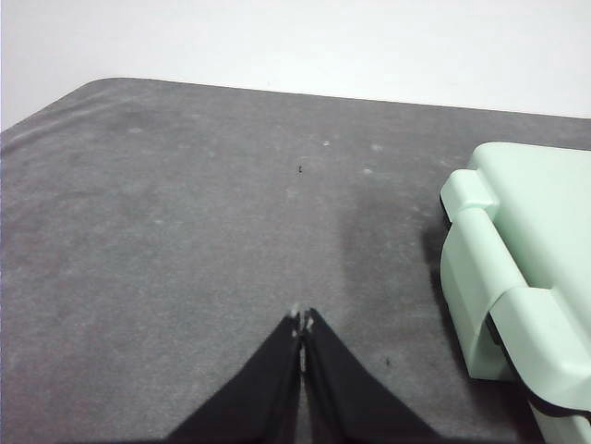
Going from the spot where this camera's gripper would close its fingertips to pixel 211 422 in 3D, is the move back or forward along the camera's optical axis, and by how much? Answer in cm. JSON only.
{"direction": "back", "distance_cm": 5.3}

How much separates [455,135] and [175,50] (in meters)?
0.445

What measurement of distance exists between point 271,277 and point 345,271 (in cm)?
5.8

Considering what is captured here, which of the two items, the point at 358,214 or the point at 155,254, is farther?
the point at 358,214

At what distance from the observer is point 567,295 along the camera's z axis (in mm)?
194

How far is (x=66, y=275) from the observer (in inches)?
11.83

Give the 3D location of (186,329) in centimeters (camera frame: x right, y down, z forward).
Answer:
(-7.4, 6.8, 26.6)

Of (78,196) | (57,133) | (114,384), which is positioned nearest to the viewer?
(114,384)

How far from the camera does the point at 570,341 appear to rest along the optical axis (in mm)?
175

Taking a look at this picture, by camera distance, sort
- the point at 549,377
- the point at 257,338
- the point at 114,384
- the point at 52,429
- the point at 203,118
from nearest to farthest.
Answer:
the point at 549,377 < the point at 52,429 < the point at 114,384 < the point at 257,338 < the point at 203,118

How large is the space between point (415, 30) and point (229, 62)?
0.290 metres

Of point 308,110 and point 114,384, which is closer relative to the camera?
point 114,384

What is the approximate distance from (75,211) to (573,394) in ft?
1.227

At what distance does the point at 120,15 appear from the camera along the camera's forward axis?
2.096 feet

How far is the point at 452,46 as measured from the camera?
64.6cm

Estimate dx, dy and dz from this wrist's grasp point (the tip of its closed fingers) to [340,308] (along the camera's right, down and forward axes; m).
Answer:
(0.025, 0.030, 0.167)

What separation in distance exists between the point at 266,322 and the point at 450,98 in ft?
1.837

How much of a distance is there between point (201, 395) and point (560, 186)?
0.838 feet

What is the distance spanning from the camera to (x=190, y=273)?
31.0 centimetres

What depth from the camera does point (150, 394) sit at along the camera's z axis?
22.8cm

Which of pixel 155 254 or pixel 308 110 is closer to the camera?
pixel 155 254

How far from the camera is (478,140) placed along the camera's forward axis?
22.62 inches

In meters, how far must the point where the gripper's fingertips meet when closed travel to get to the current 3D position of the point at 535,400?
0.122

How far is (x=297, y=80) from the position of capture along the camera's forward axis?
0.682m

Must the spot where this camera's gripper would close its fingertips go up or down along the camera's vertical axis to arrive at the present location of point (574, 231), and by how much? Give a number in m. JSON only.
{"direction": "up", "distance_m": 0.025}

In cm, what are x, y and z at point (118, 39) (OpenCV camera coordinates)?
(-28.6, -28.5, 65.7)

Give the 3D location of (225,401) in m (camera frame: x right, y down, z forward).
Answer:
(-0.014, 0.032, 0.076)
